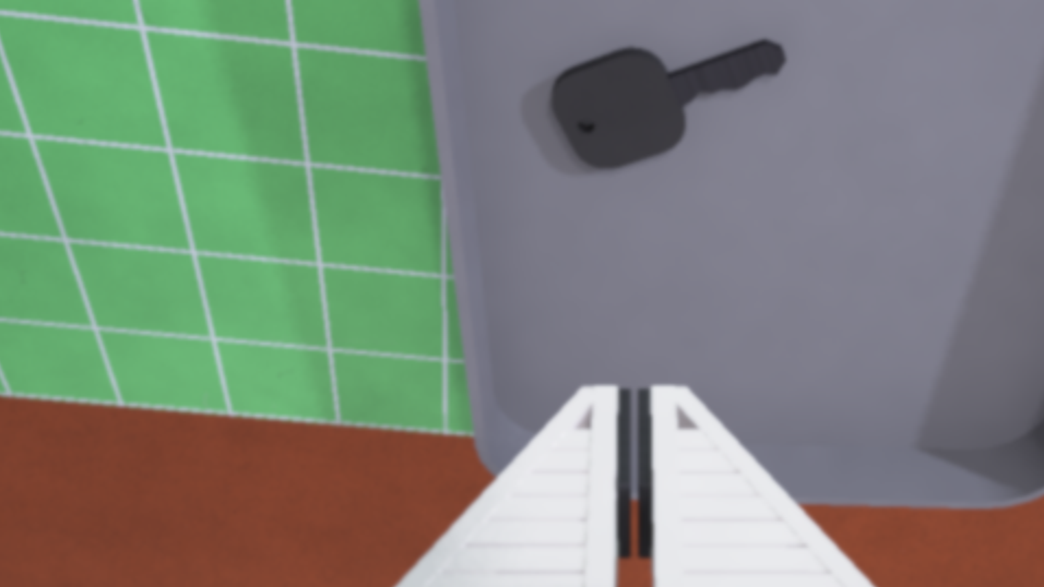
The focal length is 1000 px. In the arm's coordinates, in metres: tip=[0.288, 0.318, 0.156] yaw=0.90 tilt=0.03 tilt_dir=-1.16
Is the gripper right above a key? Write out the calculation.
Key: pixel (645, 99)
Where the gripper would land: (639, 47)
Gap right in the image ≈ 0.002 m
Gap up in the image ≈ -0.012 m
Image right, in the arm's axes = (cos(yaw), sin(yaw)) = (cos(0.90), sin(0.90)) = (0.622, 0.783)
Image up, in the arm's axes = (-sin(yaw), cos(yaw)) = (-0.783, 0.622)
Move = gap right · image right + gap up · image up = 0.002 · (0.622, 0.783) + (-0.012) · (-0.783, 0.622) = (0.011, -0.006) m
Target = tip + move = (0.288, 0.318) + (0.011, -0.006) = (0.299, 0.312) m
Length of the move = √(0.011² + (-0.006)²) = 0.013 m
Lined up (within 0.02 m)? 0.013 < 0.02, so yes
